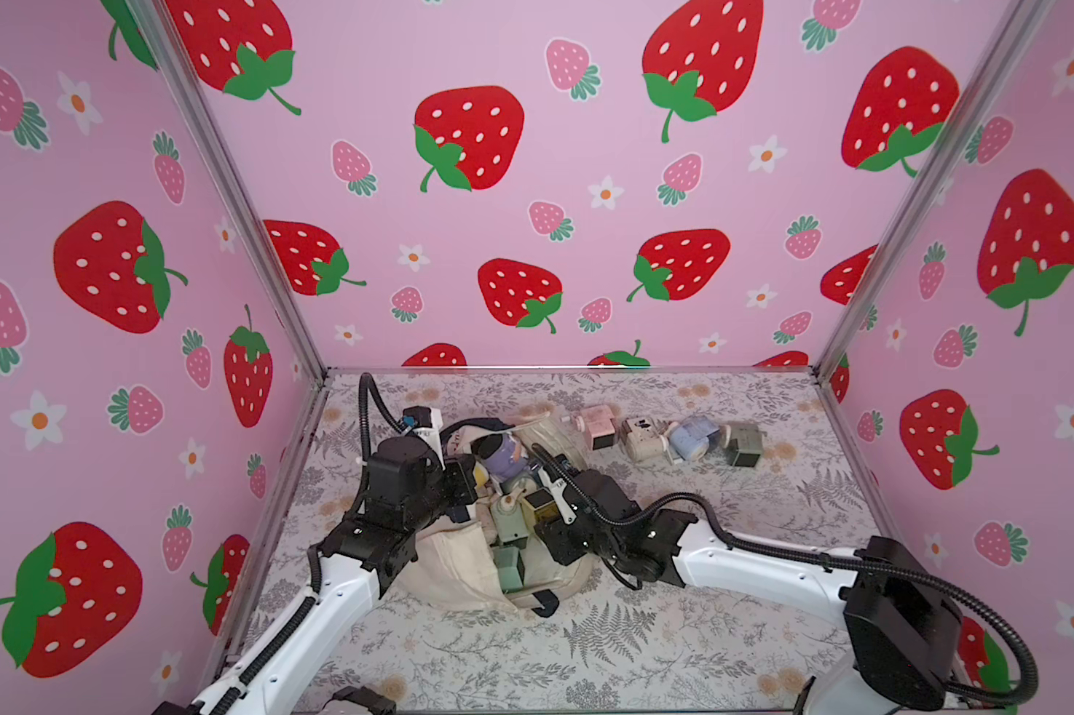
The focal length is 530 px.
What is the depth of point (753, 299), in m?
1.131
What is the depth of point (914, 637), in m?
0.450
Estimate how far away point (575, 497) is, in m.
0.628
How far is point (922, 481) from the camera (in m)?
0.944
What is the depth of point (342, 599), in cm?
51.8
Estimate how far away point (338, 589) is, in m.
0.521
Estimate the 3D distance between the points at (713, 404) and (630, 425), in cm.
22.9
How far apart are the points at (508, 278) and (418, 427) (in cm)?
49.9
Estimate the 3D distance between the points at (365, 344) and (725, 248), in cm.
80.2
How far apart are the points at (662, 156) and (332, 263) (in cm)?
65.7
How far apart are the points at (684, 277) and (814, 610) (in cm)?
76.2
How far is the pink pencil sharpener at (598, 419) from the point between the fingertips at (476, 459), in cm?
34.3
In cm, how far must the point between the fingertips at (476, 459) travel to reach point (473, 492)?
10.8
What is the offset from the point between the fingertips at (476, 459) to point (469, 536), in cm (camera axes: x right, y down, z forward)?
-0.2, 10.4, -6.8
